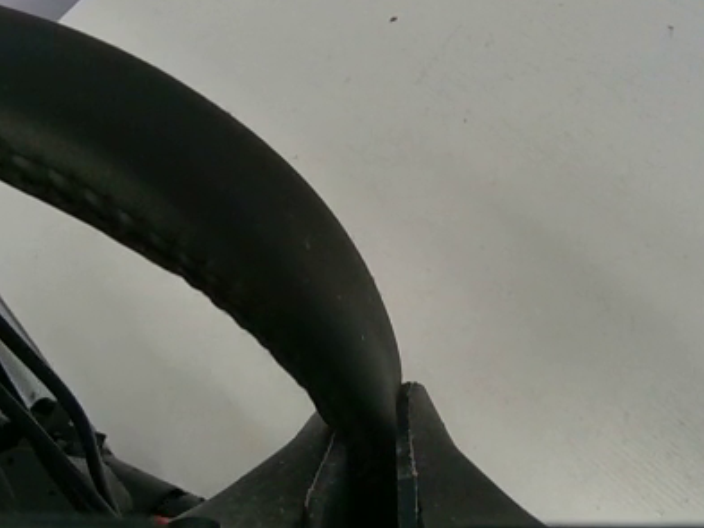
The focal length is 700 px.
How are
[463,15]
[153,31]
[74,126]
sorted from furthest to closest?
1. [153,31]
2. [463,15]
3. [74,126]

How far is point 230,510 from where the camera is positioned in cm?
8.1

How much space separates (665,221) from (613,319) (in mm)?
80

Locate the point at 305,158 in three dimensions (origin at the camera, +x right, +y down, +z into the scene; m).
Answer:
(-0.037, -0.087, 0.595)

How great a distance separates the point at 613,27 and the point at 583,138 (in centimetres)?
10.2

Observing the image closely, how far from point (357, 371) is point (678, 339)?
400 mm

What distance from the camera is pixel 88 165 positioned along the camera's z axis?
83 mm

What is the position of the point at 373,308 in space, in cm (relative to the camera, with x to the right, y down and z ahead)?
(0.3, 0.7, 10.9)

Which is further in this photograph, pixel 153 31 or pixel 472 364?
pixel 153 31

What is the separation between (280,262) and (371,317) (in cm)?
2.1

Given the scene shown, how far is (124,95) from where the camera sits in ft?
0.292

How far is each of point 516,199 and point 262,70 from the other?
27.1 cm

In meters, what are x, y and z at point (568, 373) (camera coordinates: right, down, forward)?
(0.145, 0.073, 0.454)

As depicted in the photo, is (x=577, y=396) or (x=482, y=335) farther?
(x=482, y=335)

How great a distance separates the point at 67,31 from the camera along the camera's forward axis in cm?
9.3

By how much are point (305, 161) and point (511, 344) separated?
0.770 ft

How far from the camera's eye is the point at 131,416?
1.810 ft

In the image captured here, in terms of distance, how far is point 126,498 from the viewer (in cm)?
34.6

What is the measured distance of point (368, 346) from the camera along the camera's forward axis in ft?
0.340

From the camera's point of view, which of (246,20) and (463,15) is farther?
(246,20)

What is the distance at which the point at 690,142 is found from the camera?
49.0 cm

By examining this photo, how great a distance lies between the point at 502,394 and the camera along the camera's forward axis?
0.463 metres

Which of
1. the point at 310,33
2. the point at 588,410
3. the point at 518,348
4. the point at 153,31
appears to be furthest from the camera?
the point at 153,31
